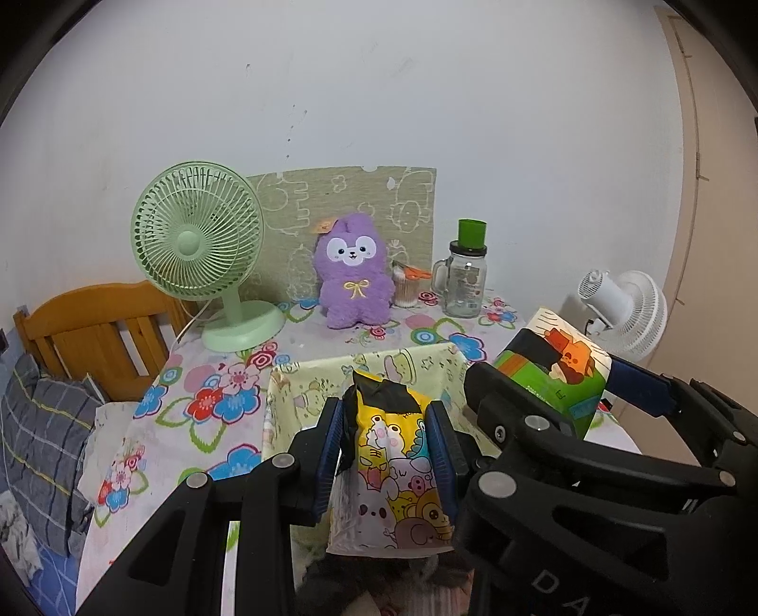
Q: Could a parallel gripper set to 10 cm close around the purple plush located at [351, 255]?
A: no
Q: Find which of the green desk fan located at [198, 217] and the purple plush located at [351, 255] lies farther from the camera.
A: the purple plush
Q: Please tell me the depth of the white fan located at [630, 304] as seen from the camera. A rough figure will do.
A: about 57 cm
